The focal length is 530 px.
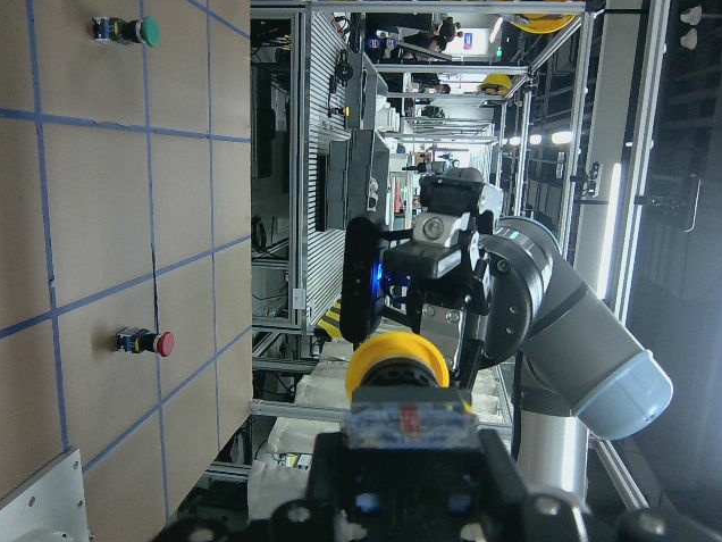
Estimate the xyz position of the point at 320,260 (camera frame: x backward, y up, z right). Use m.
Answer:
(-2.266, 0.044, -0.173)

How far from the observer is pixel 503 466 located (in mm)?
124

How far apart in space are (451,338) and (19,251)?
0.571m

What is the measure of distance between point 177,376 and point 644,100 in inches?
48.30

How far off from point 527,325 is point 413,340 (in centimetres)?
11.8

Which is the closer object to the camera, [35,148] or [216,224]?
[35,148]

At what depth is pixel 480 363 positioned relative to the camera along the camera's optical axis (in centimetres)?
28.3

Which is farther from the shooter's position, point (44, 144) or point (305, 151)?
point (305, 151)

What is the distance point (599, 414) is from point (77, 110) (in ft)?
2.299

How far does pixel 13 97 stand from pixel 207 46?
53.3 centimetres

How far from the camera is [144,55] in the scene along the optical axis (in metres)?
0.832

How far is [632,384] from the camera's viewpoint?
38.6 centimetres

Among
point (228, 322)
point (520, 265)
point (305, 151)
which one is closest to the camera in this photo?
point (520, 265)

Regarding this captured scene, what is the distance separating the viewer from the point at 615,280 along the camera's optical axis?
1380 mm

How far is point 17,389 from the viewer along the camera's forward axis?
2.034ft

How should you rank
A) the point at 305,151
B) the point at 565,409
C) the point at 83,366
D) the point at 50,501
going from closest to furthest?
the point at 565,409 → the point at 50,501 → the point at 83,366 → the point at 305,151

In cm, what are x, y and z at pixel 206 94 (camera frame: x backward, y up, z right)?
(-105.4, 35.1, -30.9)

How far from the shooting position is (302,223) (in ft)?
6.629

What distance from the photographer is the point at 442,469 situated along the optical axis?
127 millimetres

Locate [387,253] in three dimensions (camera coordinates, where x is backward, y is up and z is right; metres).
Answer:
(-0.201, 0.006, 0.010)

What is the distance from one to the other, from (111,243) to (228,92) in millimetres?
523

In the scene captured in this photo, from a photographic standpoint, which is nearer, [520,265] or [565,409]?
[520,265]

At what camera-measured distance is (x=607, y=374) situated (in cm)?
38.6
